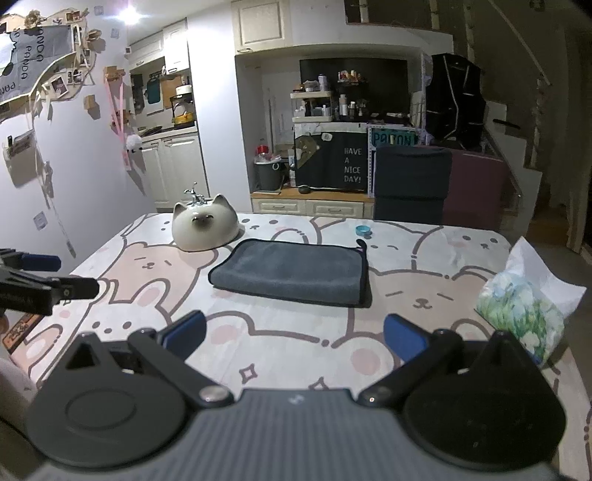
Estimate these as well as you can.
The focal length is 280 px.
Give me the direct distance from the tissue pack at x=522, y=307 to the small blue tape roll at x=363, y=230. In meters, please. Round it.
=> 0.4 metres
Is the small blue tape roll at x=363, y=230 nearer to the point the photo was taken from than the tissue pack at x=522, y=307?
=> nope
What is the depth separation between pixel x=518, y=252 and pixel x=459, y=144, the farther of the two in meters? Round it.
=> 1.3 metres
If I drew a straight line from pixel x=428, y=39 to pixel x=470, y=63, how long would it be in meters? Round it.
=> 0.3 metres
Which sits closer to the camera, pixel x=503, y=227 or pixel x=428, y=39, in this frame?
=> pixel x=428, y=39
